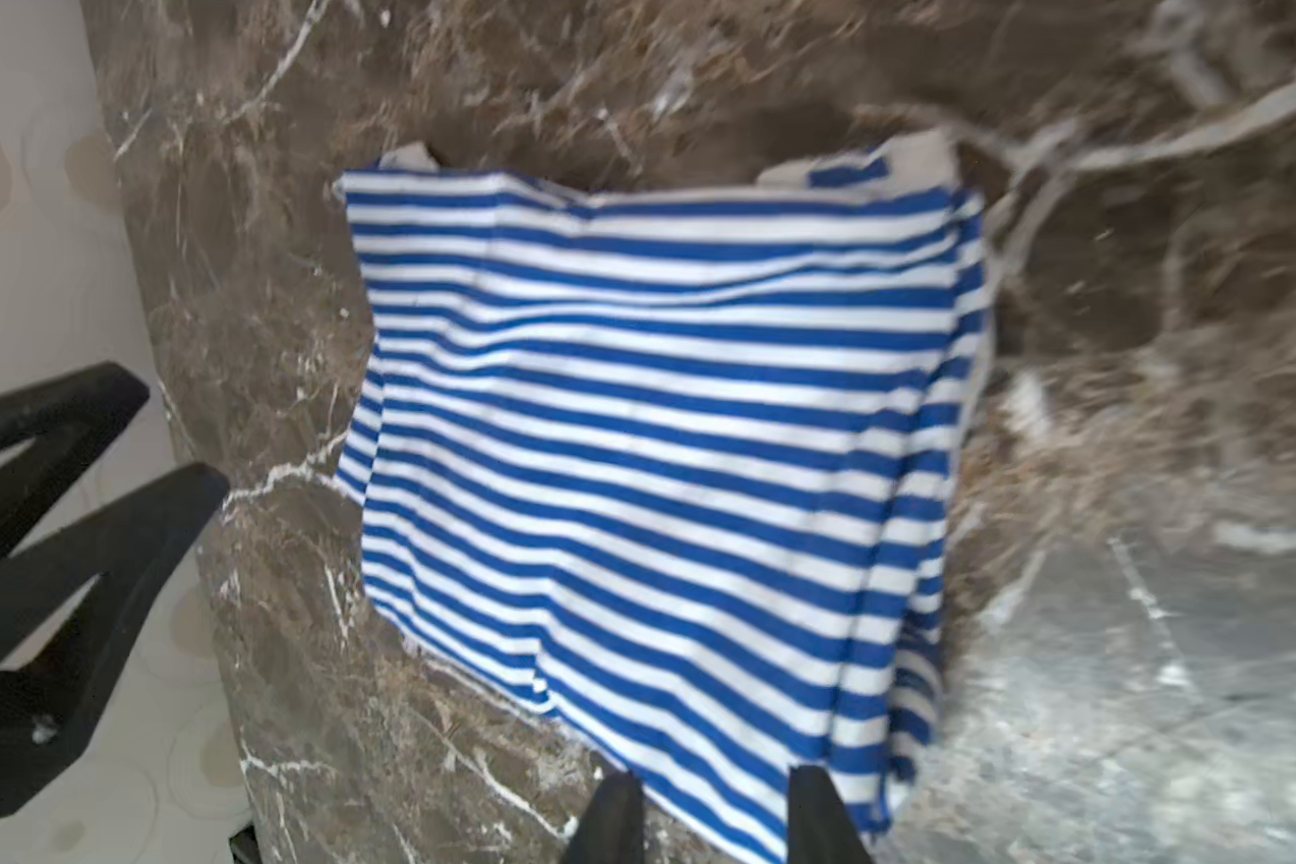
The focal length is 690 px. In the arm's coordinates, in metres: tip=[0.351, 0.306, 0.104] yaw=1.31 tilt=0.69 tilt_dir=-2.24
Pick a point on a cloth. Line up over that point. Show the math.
Cloth: pixel (650, 452)
Going straight down, the gripper lands at: (888, 635)
Offset right in the image ≈ -0.073 m
Offset up in the image ≈ 0.022 m
Image right, in the arm's axes = (cos(yaw), sin(yaw)) = (cos(1.31), sin(1.31)) = (0.258, 0.966)
Image up, in the arm's axes = (-sin(yaw), cos(yaw)) = (-0.966, 0.258)
Move = offset right × image right + offset up × image up = -0.073 × (0.258, 0.966) + 0.022 × (-0.966, 0.258) = (-0.040, -0.065) m
Goal = tip + move = (0.351, 0.306) + (-0.040, -0.065) = (0.311, 0.241) m
Length of the move = √((-0.040)² + (-0.065)²) = 0.076 m
Lined up before moving (within 0.02 m)? 0.076 ≥ 0.02, so no
